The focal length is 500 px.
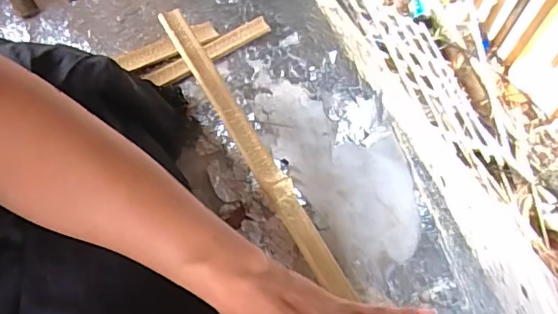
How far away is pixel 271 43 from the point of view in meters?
0.64

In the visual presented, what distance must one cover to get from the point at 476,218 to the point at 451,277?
216 mm

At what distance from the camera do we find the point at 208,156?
58.8 centimetres

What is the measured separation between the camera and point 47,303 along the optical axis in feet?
1.02

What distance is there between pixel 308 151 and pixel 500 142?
0.91m

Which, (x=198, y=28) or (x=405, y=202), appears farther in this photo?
(x=198, y=28)

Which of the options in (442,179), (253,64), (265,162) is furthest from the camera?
(442,179)

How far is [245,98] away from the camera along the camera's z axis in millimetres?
604

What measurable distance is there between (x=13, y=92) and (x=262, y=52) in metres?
0.38

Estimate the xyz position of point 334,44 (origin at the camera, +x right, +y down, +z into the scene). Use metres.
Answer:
(0.066, -0.144, 0.675)

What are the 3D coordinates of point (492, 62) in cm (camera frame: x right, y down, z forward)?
(57.6, -25.9, 152.3)

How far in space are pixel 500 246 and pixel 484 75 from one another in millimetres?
808

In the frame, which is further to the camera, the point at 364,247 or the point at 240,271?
the point at 364,247

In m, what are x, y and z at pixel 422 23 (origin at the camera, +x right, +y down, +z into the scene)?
(0.395, -0.378, 1.535)

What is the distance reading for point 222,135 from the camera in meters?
0.59

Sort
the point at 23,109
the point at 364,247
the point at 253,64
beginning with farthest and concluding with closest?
the point at 253,64 → the point at 364,247 → the point at 23,109

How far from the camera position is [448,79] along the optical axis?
144.2 cm

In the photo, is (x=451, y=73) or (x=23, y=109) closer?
(x=23, y=109)

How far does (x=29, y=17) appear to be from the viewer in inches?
25.09

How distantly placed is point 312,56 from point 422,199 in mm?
219

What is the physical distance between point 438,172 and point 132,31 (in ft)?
1.50

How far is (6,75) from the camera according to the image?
29.4 centimetres

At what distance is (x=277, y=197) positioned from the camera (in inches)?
17.85
